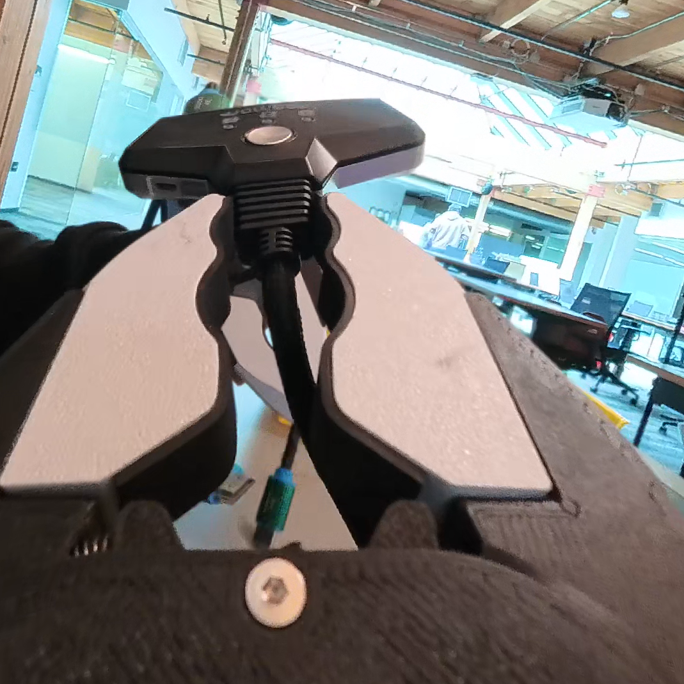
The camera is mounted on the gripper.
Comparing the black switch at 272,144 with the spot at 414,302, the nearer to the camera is the spot at 414,302.
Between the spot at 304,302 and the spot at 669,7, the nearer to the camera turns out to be the spot at 304,302.
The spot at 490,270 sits 490.9 cm from the camera.
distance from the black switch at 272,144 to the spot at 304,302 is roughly 12.6 cm
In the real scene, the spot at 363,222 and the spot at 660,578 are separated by 7.4 cm, point to point.
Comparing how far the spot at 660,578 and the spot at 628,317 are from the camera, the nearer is the spot at 660,578.
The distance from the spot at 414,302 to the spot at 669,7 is 579.7 cm.
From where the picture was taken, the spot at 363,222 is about 11.3 cm away.
